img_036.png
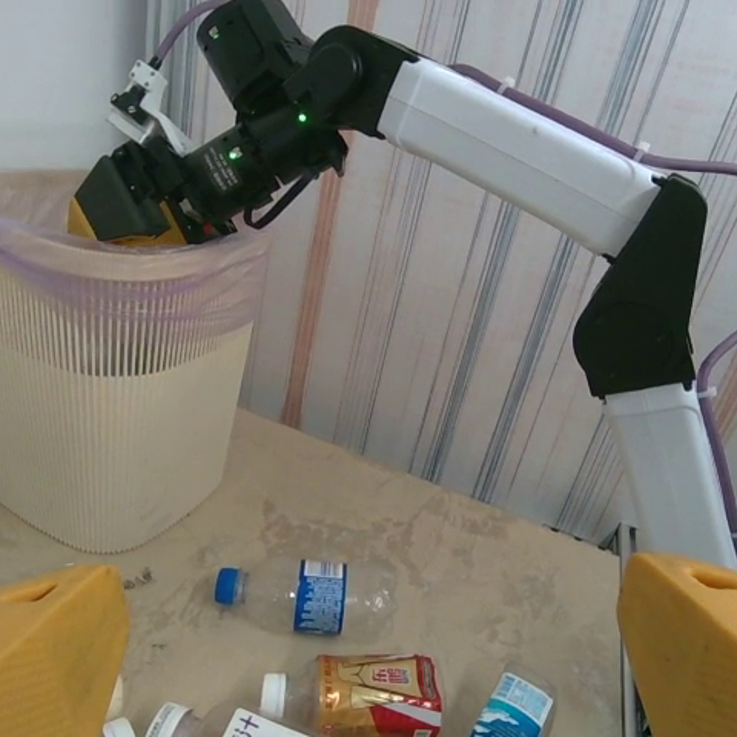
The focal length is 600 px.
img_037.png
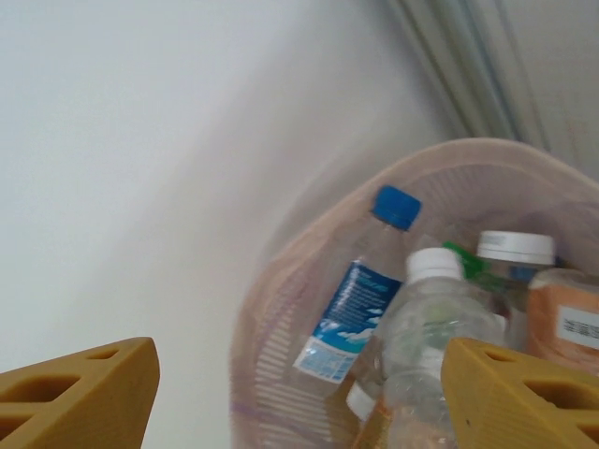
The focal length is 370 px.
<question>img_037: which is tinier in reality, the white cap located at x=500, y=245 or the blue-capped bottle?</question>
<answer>The white cap.</answer>
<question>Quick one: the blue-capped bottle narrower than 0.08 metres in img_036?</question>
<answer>Yes.</answer>
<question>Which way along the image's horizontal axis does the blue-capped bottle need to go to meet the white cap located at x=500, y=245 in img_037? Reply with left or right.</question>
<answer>Right.</answer>
